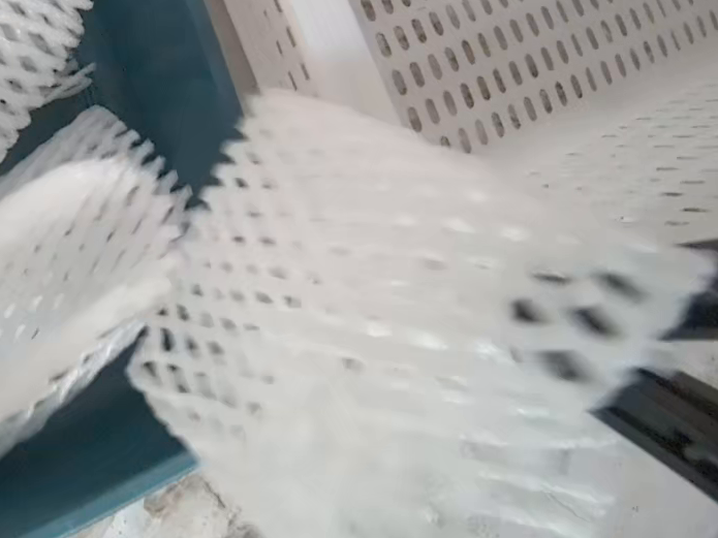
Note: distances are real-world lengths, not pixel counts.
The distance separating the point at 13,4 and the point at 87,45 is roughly 4.9 centimeters.
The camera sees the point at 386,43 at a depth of 30.1 centimeters.
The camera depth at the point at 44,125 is 21.4 centimeters.
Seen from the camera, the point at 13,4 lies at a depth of 17.2 centimeters.
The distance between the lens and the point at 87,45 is 22.1 centimeters.
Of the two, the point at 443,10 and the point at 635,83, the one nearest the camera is the point at 443,10.
